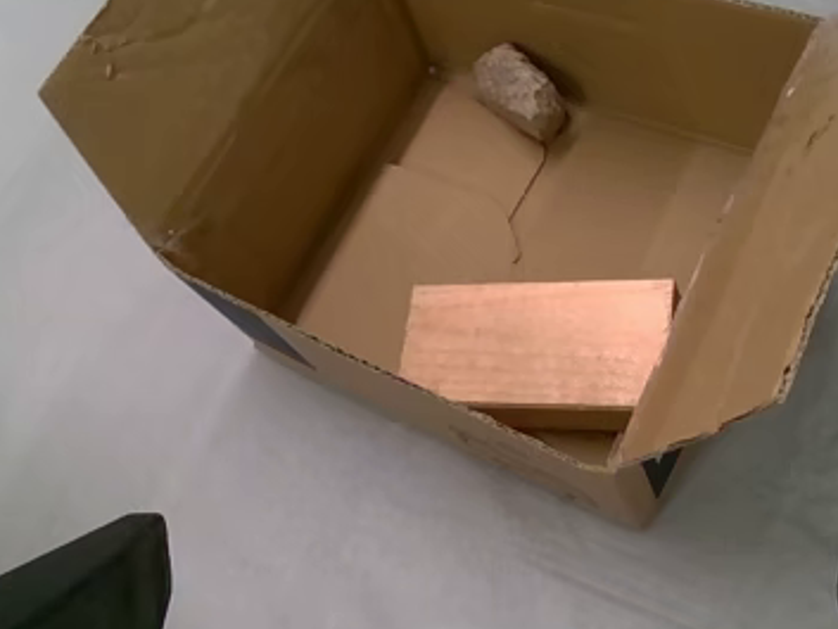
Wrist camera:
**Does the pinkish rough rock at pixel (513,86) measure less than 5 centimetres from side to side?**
yes

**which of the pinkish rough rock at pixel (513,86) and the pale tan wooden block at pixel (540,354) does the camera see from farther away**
the pinkish rough rock

